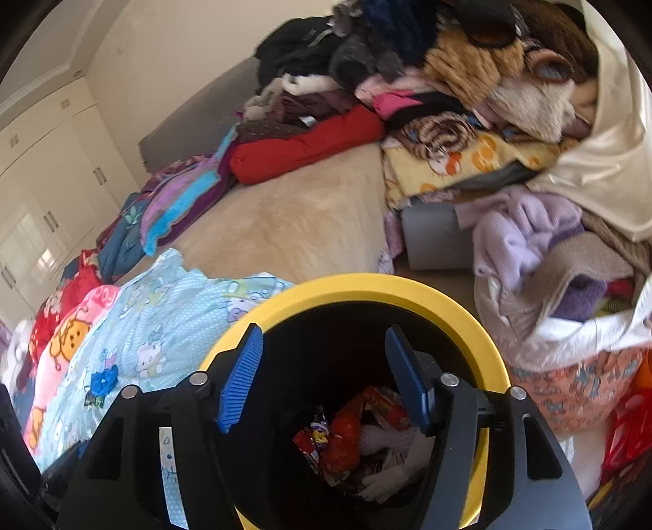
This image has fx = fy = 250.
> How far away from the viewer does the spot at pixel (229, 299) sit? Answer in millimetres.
~333 millimetres
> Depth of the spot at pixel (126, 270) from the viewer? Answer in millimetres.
~747 millimetres
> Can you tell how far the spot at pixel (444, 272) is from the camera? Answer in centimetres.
~73.6 centimetres
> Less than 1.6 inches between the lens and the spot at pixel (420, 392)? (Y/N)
N
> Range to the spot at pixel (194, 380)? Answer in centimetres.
~7.1 centimetres
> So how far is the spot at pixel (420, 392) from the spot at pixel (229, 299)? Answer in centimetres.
~31.1 centimetres
